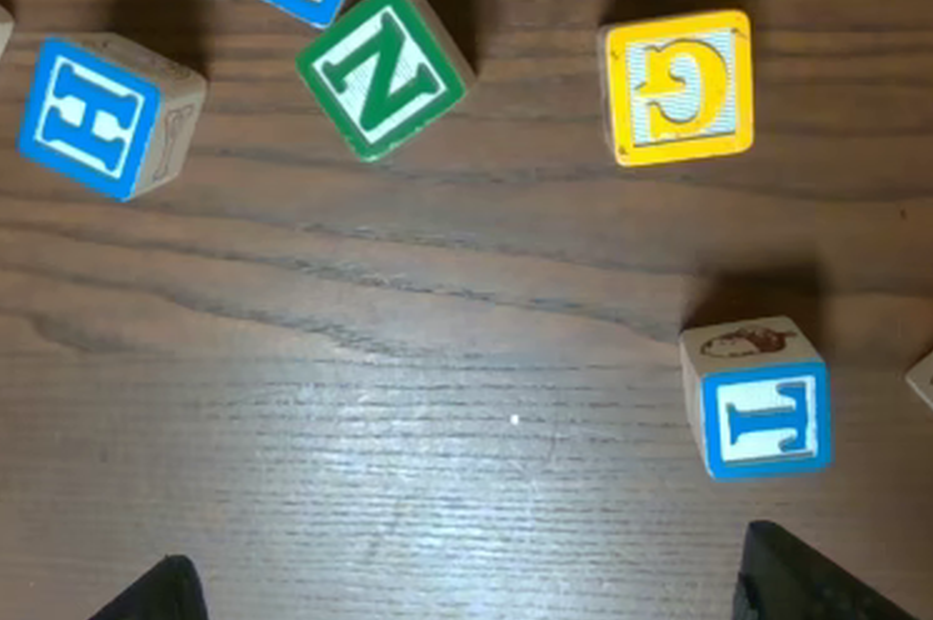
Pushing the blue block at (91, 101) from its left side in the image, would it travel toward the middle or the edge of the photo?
the middle
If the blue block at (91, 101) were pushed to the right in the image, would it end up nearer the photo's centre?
yes
